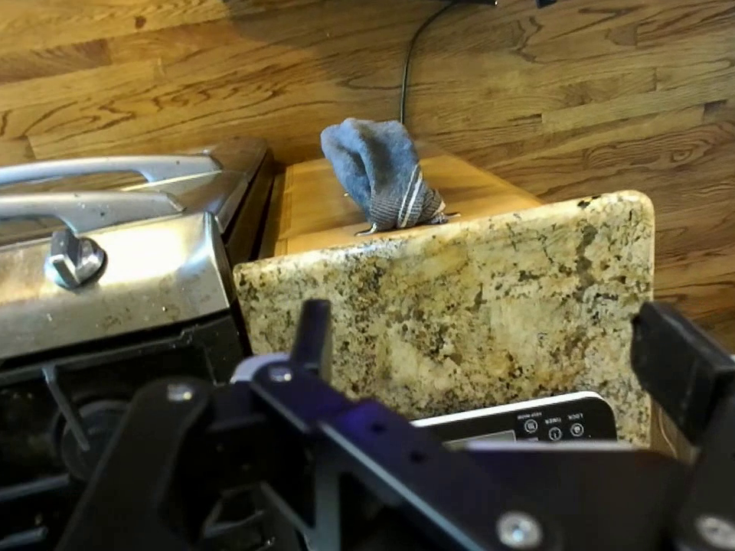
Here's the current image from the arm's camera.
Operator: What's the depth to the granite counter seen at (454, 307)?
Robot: The camera is 577 mm from the granite counter seen at (454, 307).
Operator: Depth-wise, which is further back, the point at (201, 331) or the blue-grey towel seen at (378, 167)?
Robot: That's the blue-grey towel seen at (378, 167).
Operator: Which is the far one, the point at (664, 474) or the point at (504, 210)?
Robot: The point at (504, 210), by depth.
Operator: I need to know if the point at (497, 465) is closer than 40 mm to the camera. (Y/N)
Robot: N
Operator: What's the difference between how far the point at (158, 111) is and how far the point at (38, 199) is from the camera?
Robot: Just about 818 mm.
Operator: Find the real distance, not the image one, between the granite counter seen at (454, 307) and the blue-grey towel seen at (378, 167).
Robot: Roughly 234 mm in a straight line.
